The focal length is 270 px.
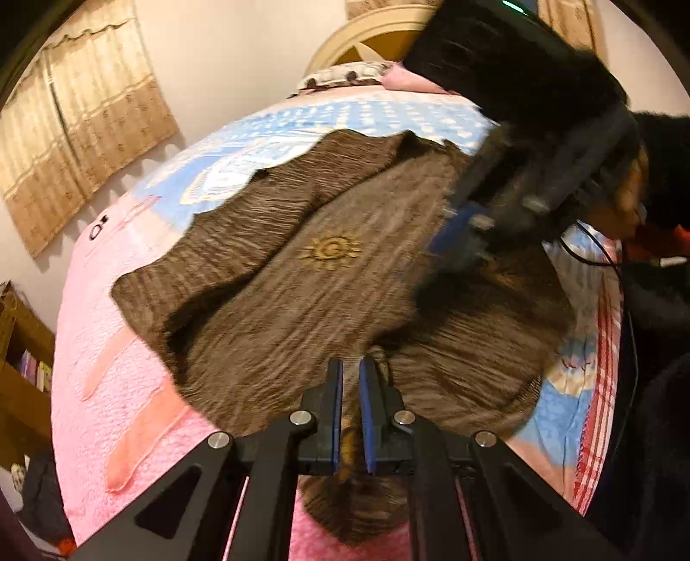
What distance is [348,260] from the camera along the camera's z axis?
21.4 cm

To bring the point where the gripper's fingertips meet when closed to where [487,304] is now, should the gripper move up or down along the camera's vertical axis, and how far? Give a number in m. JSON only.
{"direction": "up", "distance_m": 0.030}

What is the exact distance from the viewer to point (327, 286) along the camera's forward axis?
0.20 meters

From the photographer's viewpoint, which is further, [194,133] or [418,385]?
[194,133]

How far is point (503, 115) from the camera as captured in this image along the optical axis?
0.10 meters

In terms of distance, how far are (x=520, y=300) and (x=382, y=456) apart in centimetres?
14.5

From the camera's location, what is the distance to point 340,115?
581 mm

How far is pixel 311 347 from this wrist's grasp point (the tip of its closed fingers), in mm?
43

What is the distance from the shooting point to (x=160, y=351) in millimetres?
175

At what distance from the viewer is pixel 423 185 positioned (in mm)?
272

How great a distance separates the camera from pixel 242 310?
0.20m

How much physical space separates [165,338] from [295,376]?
4.79 inches

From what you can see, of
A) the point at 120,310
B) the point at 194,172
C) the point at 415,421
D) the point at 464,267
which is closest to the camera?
the point at 415,421

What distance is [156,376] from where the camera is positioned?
0.17 meters

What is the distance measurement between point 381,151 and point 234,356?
0.33 m

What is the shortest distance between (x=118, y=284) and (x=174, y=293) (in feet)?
0.37

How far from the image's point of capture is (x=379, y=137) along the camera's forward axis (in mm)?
372

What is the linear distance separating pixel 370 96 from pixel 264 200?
773 millimetres

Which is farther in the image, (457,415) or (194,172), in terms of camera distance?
(194,172)

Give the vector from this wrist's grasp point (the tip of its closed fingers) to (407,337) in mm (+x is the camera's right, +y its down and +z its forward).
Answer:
(38, -9, 32)

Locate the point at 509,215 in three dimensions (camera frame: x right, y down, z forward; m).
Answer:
(0.065, -0.032, 0.088)

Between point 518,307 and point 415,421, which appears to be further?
point 518,307

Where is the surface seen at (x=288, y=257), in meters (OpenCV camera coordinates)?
(-0.053, -0.036, 0.231)

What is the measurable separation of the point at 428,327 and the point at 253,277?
0.15 meters

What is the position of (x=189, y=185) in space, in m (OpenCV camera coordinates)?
(-0.353, -0.251, 0.481)

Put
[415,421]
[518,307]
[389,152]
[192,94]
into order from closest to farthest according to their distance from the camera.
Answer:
1. [415,421]
2. [518,307]
3. [389,152]
4. [192,94]

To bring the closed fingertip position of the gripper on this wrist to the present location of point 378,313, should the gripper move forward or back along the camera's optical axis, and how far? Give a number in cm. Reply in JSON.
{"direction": "forward", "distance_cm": 4.4}
